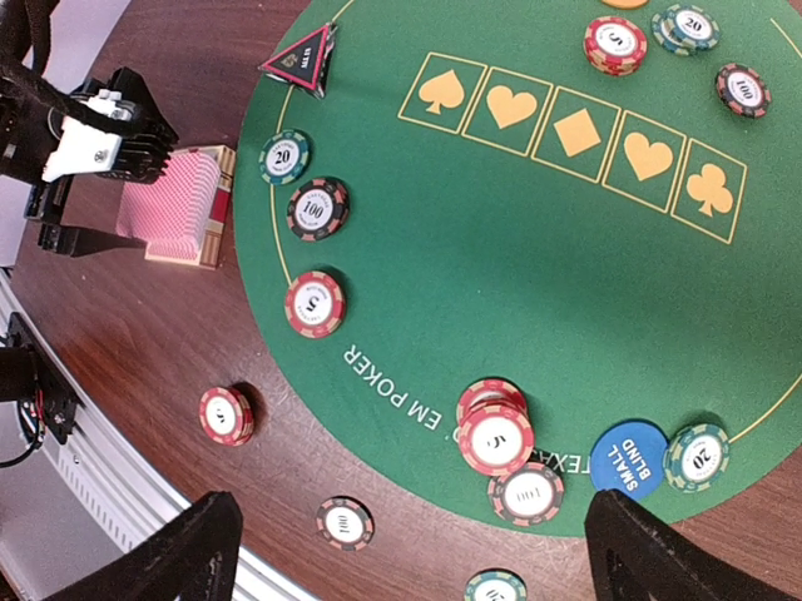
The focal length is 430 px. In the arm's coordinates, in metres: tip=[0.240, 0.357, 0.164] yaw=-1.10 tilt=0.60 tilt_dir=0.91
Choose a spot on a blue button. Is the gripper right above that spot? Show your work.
Blue button: pixel (628, 456)
Spot straight below the gripper: (482, 427)
Error right in the picture ≈ 0.083 m
Error up in the picture ≈ -0.022 m
Picture right, in the arm's axes = (cos(yaw), sin(yaw)) = (cos(-1.10), sin(-1.10)) = (0.454, -0.891)
Picture up, in the arm's axes = (-sin(yaw), cos(yaw)) = (0.891, 0.454)
Move = error right × picture right + error up × picture up = 0.083 × (0.454, -0.891) + (-0.022) × (0.891, 0.454) = (0.018, -0.084) m
Target = tip + move = (0.240, 0.357) + (0.018, -0.084) = (0.258, 0.273) m
Length of the move = √(0.018² + (-0.084)²) = 0.086 m
Lined up (within 0.02 m)? 0.086 ≥ 0.02, so no
